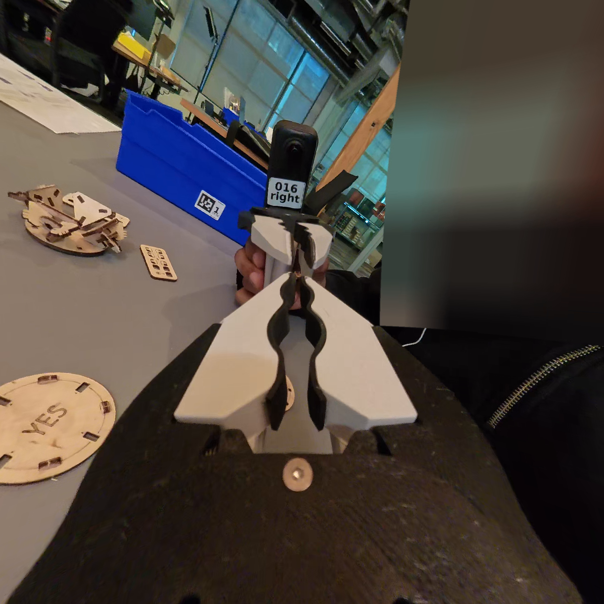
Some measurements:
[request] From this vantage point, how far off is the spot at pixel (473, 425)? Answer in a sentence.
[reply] The estimated depth of the spot at pixel (473, 425) from the camera is 6.3 centimetres.
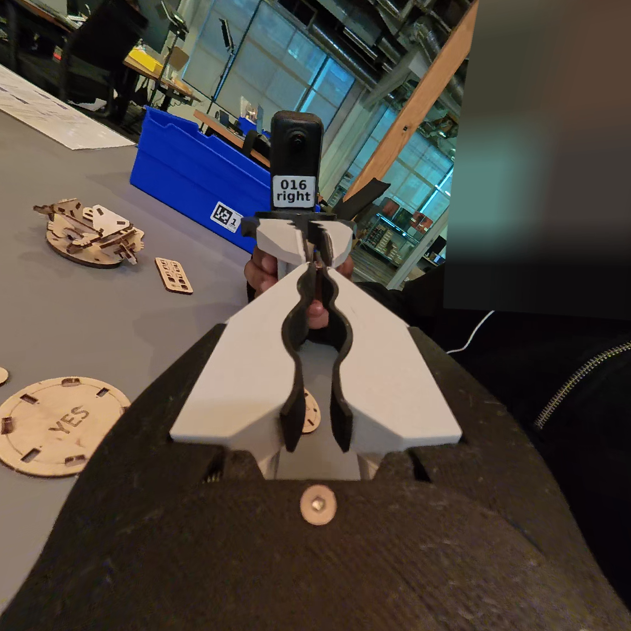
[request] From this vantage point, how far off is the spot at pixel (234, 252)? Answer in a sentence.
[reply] The estimated depth of the spot at pixel (234, 252) from the camera is 44.5 centimetres.
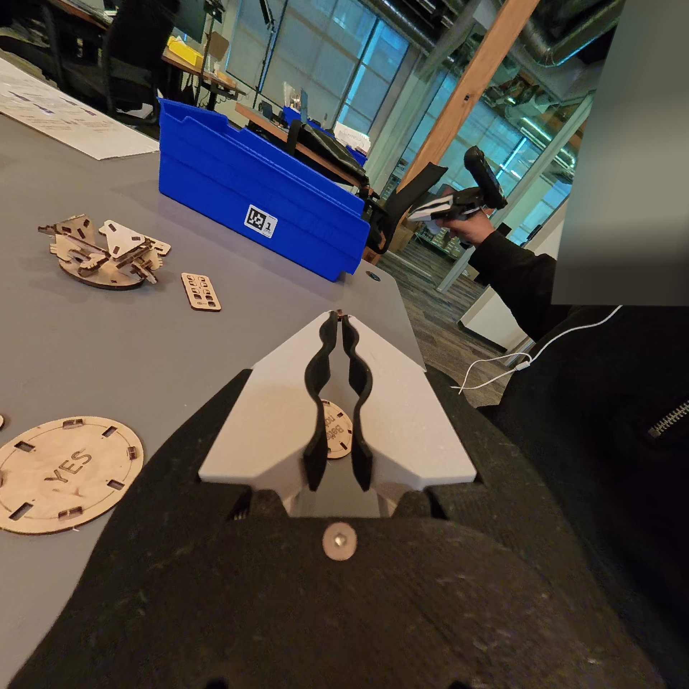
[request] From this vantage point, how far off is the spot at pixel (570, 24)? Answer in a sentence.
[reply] The estimated depth of the spot at pixel (570, 24) from the camera is 269.7 centimetres.
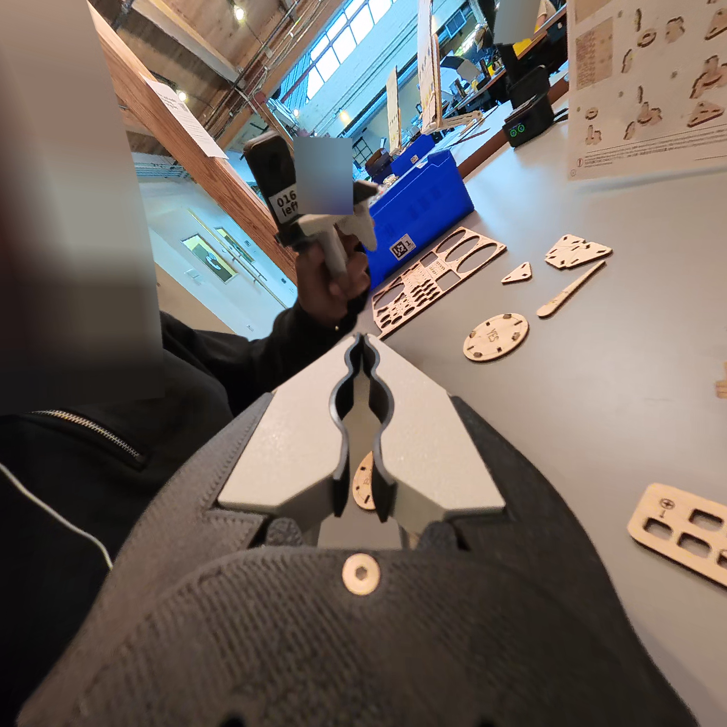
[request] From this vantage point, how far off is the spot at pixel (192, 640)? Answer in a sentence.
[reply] The estimated depth of the spot at pixel (192, 640) from the camera is 4.3 centimetres.
